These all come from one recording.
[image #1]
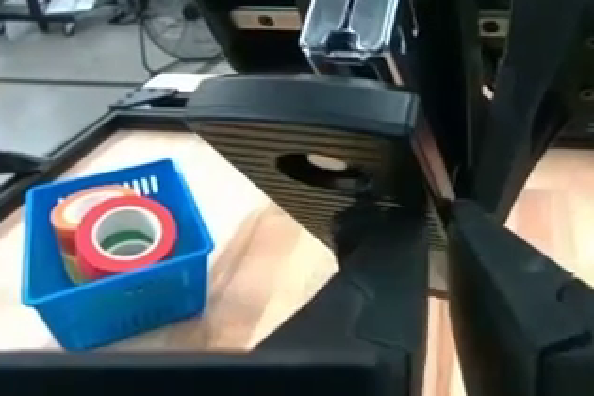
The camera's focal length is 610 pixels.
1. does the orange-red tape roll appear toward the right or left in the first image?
Left
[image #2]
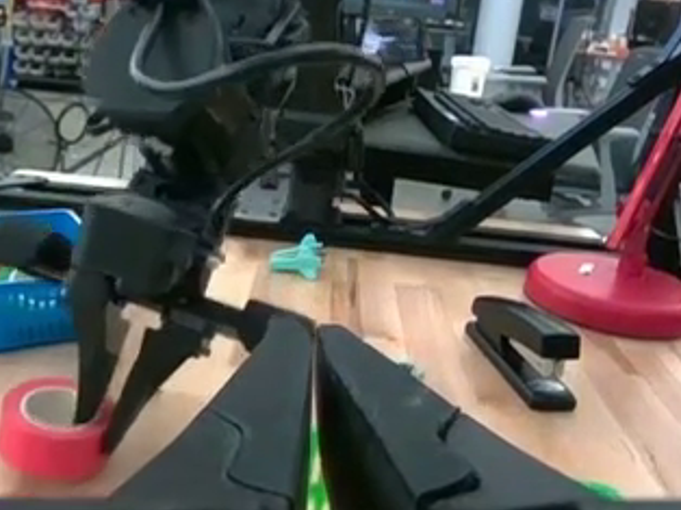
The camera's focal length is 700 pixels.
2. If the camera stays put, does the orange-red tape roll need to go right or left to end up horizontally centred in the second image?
Right
